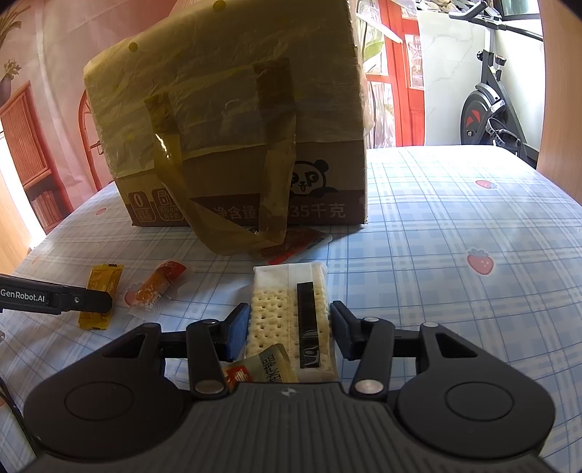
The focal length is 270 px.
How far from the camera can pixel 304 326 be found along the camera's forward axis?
4.95 inches

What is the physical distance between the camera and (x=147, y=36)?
0.527ft

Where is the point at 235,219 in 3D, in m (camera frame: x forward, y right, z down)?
(0.269, -0.051, -0.023)

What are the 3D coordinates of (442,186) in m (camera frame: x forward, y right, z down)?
(0.278, 0.183, -0.066)

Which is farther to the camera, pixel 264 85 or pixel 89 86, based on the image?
pixel 89 86

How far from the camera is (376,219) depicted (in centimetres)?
24.9

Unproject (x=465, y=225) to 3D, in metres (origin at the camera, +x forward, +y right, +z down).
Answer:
(0.213, 0.165, -0.016)

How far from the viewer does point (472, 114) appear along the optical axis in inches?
40.76

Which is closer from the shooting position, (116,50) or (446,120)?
(116,50)

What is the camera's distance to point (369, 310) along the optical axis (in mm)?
165

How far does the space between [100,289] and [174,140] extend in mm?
153

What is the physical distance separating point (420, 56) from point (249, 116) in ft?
1.947

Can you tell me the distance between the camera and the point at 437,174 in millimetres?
306

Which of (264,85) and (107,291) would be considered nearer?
(264,85)

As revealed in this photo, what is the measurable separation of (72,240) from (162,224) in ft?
0.686

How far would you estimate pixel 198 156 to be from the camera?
229 millimetres

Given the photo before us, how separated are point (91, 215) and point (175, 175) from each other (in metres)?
0.333

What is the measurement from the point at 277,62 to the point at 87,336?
27.3 cm

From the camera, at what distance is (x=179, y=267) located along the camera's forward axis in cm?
22.5

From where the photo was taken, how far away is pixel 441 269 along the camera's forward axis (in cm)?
17.8

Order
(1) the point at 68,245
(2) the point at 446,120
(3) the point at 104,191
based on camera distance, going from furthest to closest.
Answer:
1. (2) the point at 446,120
2. (3) the point at 104,191
3. (1) the point at 68,245

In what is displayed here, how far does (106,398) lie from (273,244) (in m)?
0.176

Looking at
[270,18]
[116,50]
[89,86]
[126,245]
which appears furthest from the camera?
[126,245]
